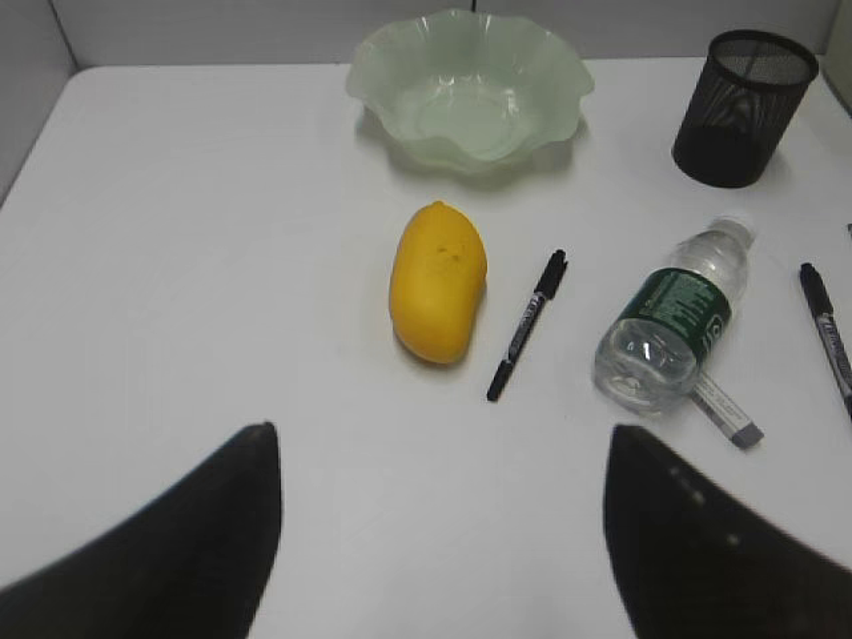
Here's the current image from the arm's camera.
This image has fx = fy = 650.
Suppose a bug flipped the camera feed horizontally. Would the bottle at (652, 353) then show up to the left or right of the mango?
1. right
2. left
2
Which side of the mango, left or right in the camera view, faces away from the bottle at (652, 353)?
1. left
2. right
1
